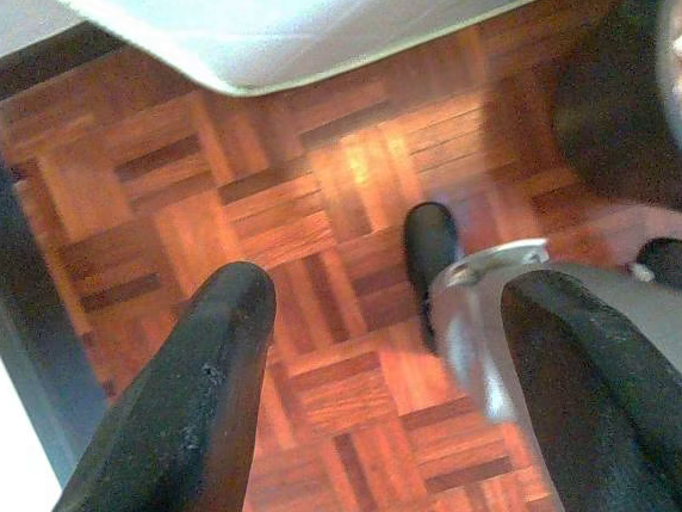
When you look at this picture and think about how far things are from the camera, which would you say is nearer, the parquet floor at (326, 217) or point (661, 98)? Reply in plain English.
Point (661, 98), I think.

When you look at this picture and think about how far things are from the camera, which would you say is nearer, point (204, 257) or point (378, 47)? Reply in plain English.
Point (378, 47), I think.

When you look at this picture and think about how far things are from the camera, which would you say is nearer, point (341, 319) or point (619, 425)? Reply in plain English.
Point (619, 425), I think.

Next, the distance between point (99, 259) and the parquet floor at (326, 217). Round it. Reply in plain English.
It comes to 0.33 m.

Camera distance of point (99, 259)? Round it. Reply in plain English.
The depth is 0.68 m.

